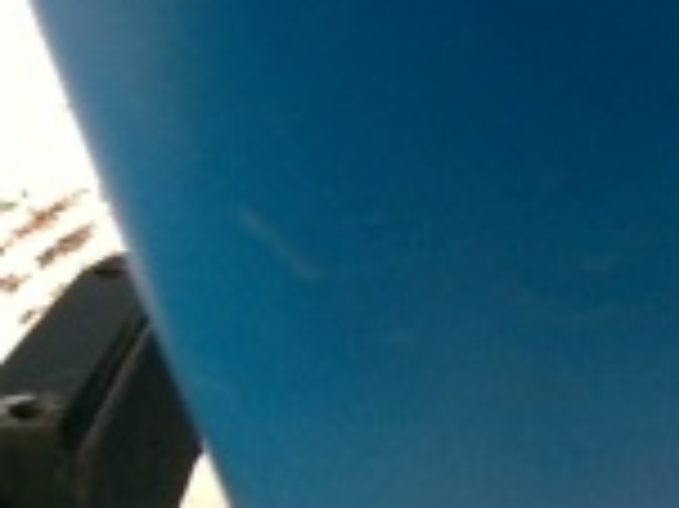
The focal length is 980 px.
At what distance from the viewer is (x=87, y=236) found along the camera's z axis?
210 millimetres

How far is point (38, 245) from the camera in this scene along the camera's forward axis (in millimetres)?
210

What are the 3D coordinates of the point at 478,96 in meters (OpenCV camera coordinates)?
(0.006, -0.006, 0.039)

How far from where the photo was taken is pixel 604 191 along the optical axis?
4.1 cm

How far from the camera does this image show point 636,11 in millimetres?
36

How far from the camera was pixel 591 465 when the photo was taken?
52 millimetres

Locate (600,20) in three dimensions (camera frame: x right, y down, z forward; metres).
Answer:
(0.010, -0.009, 0.036)

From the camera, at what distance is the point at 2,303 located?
0.200 m

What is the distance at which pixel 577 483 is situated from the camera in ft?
0.173

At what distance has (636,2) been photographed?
0.117ft

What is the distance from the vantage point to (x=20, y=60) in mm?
257
